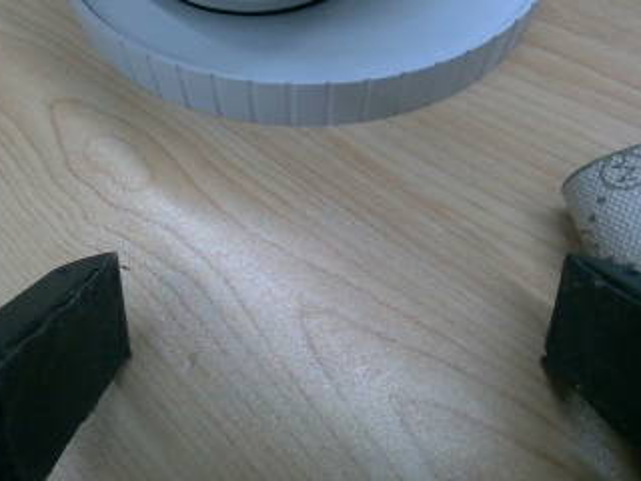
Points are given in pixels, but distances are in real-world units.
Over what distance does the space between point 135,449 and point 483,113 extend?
0.406ft

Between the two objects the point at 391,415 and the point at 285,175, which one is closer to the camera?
the point at 391,415

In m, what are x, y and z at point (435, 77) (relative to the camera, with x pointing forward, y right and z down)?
(0.121, 0.031, -0.045)

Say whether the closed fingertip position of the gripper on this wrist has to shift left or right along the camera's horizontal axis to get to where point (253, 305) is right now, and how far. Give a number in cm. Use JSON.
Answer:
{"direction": "left", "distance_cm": 1.8}

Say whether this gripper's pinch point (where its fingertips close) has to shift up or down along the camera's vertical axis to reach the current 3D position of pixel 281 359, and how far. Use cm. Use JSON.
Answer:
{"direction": "down", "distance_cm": 2.0}

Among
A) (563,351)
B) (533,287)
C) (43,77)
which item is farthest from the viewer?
(43,77)

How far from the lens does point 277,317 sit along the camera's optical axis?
0.099 metres

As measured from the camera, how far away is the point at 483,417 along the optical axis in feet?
0.299

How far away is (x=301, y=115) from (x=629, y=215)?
3.16 inches

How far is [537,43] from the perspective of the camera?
5.65 inches

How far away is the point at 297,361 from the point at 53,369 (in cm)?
4.8

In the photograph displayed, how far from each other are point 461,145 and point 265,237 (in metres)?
0.061

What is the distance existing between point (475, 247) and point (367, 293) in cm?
3.0

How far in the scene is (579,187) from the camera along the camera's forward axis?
0.100m

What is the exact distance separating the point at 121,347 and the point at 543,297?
9.4 cm

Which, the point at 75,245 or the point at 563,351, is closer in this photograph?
the point at 563,351

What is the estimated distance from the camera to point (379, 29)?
0.125 meters

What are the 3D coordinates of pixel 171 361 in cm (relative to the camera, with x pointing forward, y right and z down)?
(9.3, -3.3, 2.6)

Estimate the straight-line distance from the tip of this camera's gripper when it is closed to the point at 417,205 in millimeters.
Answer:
27

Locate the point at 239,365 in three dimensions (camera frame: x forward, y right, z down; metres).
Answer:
(0.094, -0.018, 0.027)

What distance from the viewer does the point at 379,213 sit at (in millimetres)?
112

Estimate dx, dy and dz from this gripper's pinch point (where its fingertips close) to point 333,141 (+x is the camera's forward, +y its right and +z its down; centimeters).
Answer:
(1.0, 0.1, -3.4)

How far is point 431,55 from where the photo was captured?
0.391 ft

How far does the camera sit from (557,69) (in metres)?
0.138

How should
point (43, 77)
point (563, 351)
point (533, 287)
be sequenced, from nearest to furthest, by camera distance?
1. point (563, 351)
2. point (533, 287)
3. point (43, 77)

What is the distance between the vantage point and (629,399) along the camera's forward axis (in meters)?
0.070

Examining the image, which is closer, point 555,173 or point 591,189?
point 591,189
